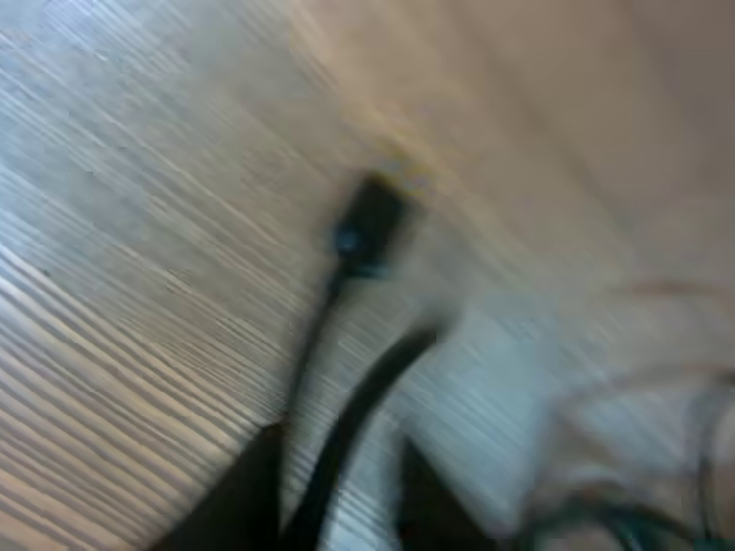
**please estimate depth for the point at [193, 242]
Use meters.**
0.186

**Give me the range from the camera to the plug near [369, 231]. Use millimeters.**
201

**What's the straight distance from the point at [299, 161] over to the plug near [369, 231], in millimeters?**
40

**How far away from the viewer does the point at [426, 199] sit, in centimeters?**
20.2

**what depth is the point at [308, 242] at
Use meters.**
0.197

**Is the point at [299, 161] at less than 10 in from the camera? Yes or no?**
yes

